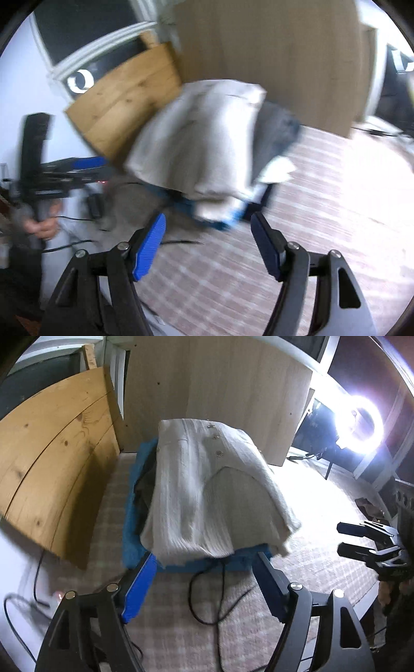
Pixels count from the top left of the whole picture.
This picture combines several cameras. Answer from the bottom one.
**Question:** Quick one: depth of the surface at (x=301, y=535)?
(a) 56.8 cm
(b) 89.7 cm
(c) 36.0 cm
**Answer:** c

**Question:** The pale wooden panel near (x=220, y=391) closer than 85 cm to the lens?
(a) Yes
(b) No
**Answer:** a

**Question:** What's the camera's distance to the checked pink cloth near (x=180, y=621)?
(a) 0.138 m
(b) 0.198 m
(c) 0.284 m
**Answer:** b

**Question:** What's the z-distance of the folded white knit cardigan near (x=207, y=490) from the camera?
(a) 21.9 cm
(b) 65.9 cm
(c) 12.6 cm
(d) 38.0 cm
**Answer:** a

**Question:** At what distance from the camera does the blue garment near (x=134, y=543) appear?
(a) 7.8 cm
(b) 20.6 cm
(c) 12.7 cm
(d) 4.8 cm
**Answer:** b

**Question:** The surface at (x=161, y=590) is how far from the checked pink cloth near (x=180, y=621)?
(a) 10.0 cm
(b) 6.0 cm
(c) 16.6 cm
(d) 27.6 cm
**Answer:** b

